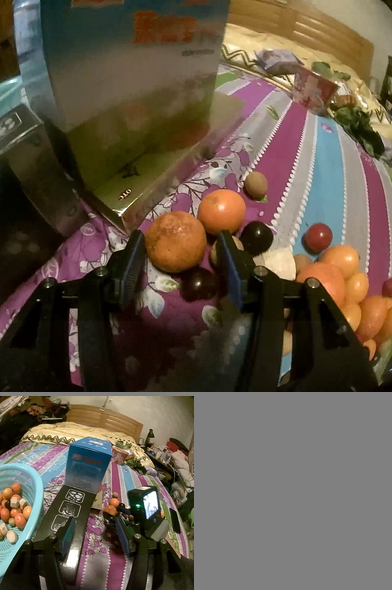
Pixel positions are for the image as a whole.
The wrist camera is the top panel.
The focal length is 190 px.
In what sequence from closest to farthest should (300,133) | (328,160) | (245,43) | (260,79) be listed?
(328,160), (300,133), (260,79), (245,43)

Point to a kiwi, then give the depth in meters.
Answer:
(255, 184), 0.165 meters

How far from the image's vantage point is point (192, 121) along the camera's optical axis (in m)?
0.184

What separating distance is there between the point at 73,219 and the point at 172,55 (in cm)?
14.2

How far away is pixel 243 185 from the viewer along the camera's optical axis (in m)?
0.180

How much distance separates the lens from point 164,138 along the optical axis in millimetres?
158

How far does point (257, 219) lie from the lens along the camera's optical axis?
16.0cm

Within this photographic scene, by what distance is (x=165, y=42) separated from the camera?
8.9 centimetres

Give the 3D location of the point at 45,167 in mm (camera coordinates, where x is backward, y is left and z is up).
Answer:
(-78, 84, 16)

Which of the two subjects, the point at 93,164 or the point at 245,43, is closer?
the point at 93,164

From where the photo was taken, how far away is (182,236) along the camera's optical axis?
0.107m

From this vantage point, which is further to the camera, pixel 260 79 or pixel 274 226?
pixel 260 79

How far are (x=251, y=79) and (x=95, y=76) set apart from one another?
1.575ft

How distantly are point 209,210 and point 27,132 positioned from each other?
0.400ft

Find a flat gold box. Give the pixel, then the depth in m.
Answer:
(150, 181), 0.128 m

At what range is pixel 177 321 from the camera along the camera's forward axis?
104mm

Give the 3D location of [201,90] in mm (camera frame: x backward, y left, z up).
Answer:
(-164, -8, 105)

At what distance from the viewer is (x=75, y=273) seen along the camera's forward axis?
108mm

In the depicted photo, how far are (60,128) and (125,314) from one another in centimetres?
12.0
